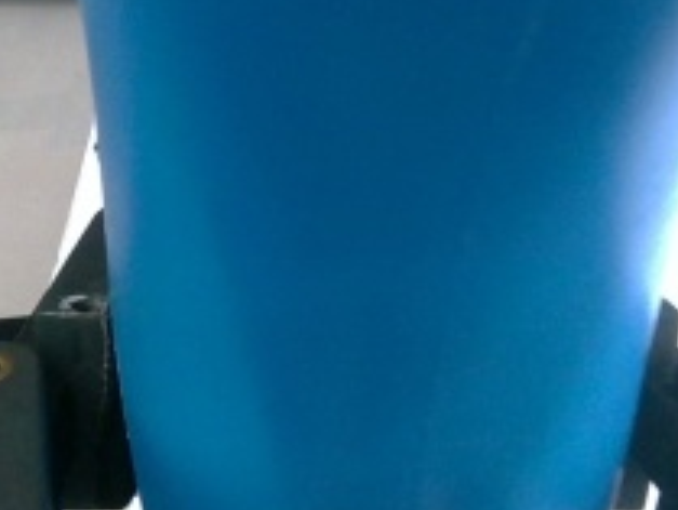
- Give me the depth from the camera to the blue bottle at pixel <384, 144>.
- 4.7 cm
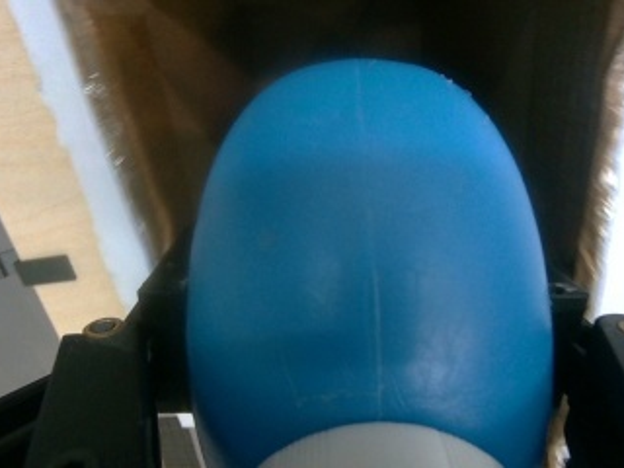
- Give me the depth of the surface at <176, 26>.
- 12.2 cm
